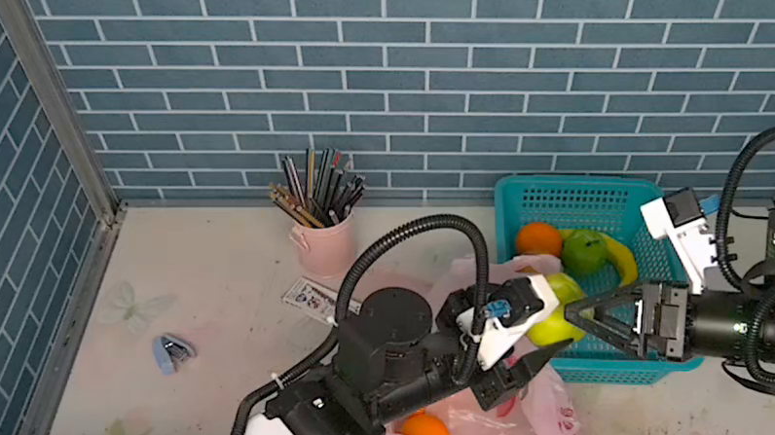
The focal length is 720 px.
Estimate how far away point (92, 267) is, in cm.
120.6
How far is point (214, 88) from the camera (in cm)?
109.5
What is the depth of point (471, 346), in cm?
62.4
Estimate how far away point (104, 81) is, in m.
1.080
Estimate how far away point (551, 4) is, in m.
0.986
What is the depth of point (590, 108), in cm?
112.4
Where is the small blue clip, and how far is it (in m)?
(169, 350), 1.022 m
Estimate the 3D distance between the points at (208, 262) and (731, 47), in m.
0.860
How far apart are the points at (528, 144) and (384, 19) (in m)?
0.318
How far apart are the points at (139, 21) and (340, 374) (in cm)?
67.9
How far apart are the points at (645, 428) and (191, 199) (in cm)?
84.0
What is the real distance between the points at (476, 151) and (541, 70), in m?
0.179
